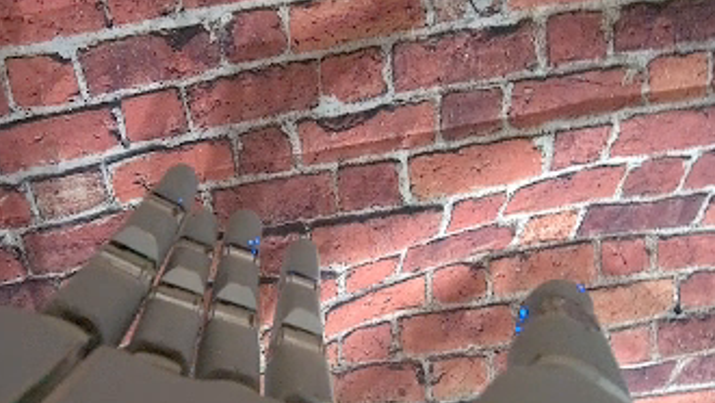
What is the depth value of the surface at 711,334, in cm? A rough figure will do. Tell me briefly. The estimated depth of the surface at 711,334 from the camera is 92 cm.
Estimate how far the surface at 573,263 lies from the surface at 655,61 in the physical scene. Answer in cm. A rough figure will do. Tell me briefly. The surface at 573,263 lies at a distance from the surface at 655,61 of about 28 cm.
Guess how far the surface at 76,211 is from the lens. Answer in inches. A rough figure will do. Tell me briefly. Seen from the camera, the surface at 76,211 lies at a depth of 24 in.
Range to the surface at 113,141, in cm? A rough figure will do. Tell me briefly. The range from the camera to the surface at 113,141 is 63 cm.
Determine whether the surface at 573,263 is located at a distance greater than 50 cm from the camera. Yes.
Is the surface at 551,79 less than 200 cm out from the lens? Yes.
